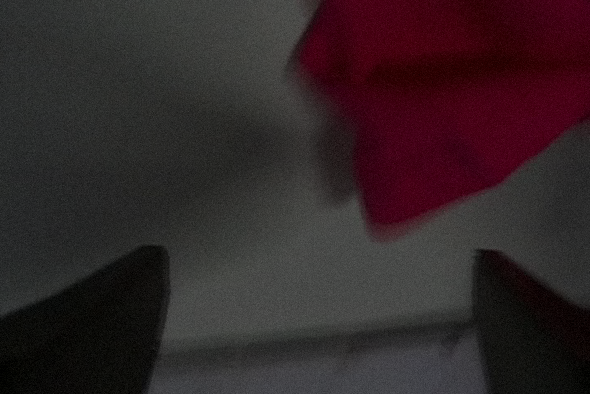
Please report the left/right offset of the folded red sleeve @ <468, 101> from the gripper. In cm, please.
right: 4 centimeters

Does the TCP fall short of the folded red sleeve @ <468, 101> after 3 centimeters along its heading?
yes

